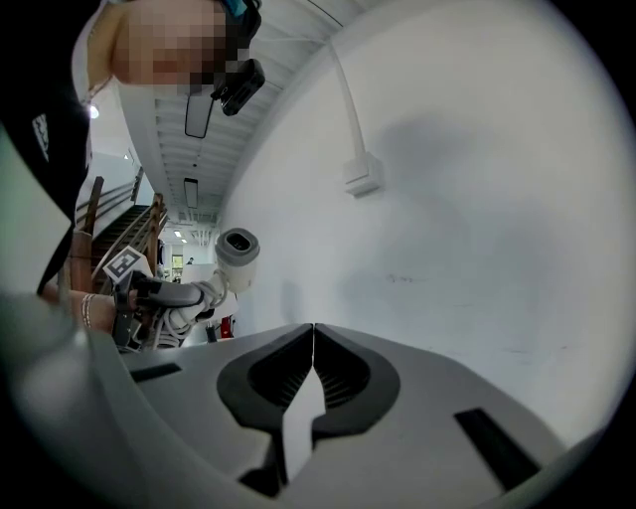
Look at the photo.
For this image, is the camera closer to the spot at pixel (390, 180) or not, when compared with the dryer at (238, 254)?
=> no
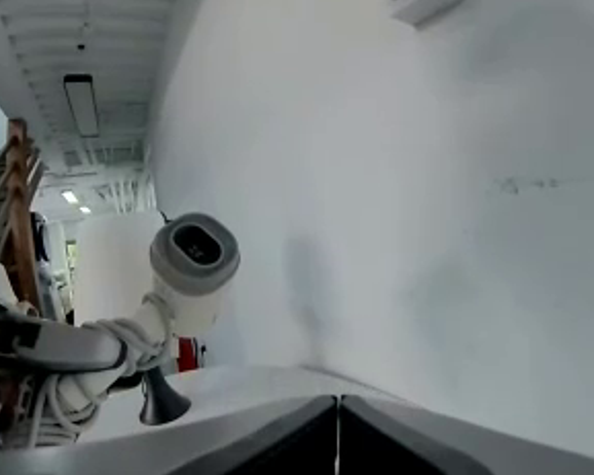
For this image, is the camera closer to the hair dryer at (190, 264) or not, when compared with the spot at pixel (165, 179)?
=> yes
